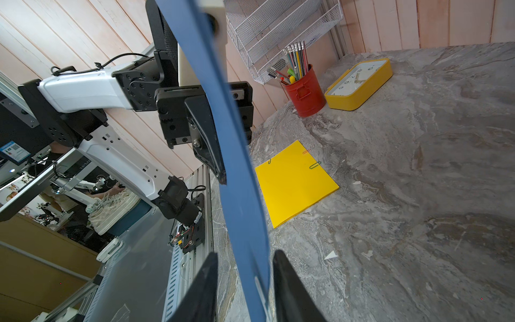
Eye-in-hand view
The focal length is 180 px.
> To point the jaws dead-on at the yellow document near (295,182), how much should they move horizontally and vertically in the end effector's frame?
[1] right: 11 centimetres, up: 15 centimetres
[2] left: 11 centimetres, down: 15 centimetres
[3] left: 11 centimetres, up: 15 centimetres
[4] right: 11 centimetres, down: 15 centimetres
[4]
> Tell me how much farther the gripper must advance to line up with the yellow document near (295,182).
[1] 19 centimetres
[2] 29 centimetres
[2]
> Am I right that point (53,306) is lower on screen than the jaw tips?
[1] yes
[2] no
[1]
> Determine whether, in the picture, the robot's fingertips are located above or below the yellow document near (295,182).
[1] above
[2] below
[2]
